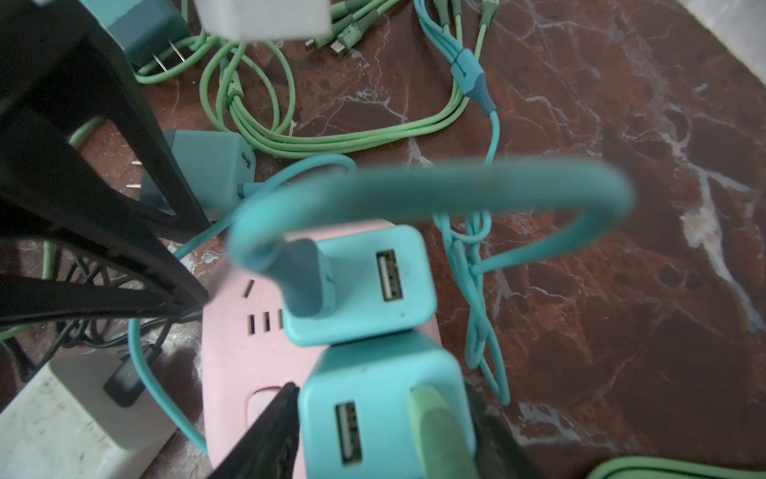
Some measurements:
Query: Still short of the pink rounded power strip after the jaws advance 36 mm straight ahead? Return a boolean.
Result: false
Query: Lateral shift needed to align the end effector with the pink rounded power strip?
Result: left by 48 mm
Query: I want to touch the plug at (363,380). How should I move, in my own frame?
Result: left by 2 mm, then up by 30 mm, then back by 18 mm
